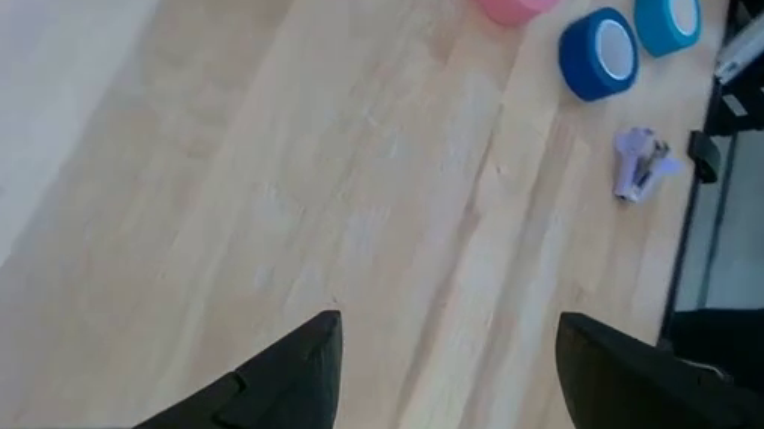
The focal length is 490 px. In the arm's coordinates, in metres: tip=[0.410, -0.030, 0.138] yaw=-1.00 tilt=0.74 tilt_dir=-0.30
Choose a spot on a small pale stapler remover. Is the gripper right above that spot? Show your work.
Small pale stapler remover: at (642, 163)
Going straight down, the gripper lands at: (249, 308)
Error right in the image: about 0.296 m
Error up in the image: about 0.107 m
Image right, in the arm's axes = (cos(yaw), sin(yaw)) = (cos(-1.00), sin(-1.00)) = (0.540, -0.841)
Image up, in the arm's axes = (-sin(yaw), cos(yaw)) = (0.841, 0.540)
Move = error right * image right + error up * image up = 0.296 * (0.540, -0.841) + 0.107 * (0.841, 0.540) = (0.250, -0.191) m
Target = tip + move = (0.410, -0.030) + (0.250, -0.191) = (0.660, -0.221) m
Length of the move = sqrt(0.250^2 + (-0.191)^2) = 0.315 m
Lined up (within 0.02 m)? 0.315 >= 0.02, so no
